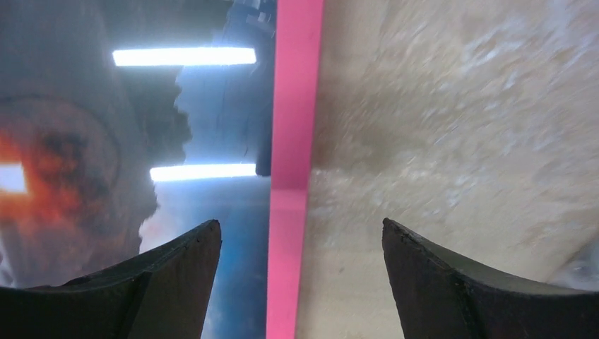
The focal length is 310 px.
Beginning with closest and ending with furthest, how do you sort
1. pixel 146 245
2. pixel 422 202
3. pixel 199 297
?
pixel 199 297
pixel 422 202
pixel 146 245

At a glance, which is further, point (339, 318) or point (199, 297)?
point (339, 318)

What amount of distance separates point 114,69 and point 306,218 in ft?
0.462

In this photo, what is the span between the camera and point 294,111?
0.160 metres

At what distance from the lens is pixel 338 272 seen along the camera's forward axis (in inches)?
8.41

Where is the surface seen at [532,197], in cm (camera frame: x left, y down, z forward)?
(-13.2, 1.4, 17.6)

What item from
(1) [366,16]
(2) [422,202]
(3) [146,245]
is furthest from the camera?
(3) [146,245]

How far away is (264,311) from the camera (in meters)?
0.234

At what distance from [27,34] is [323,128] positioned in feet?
0.561

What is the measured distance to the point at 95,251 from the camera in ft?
0.751

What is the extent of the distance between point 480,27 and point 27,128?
0.267 metres

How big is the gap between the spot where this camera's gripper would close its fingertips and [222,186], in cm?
6.7

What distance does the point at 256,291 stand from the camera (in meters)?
0.225

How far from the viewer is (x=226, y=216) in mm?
199

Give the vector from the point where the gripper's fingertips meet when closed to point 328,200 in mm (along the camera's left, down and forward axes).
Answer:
(-17, -9, 43)

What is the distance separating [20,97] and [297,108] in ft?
0.555

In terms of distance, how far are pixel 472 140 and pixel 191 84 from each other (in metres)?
0.157

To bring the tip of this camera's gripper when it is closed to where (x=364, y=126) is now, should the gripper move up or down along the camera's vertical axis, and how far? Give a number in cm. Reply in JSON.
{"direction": "up", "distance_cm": 5.3}

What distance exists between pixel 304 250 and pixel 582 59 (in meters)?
0.183

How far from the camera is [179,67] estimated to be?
16.3 centimetres

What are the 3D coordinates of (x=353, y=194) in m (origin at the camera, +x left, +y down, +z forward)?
(-0.029, 0.013, 0.188)

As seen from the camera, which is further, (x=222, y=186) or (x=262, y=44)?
(x=222, y=186)

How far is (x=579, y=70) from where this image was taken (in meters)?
0.148

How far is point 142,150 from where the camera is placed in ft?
0.614

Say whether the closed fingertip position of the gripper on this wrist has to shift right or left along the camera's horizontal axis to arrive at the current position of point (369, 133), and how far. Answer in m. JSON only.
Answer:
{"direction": "right", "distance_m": 0.038}

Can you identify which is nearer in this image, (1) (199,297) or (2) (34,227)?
(1) (199,297)

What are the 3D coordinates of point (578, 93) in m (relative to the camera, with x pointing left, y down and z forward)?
(-0.137, -0.040, 0.152)
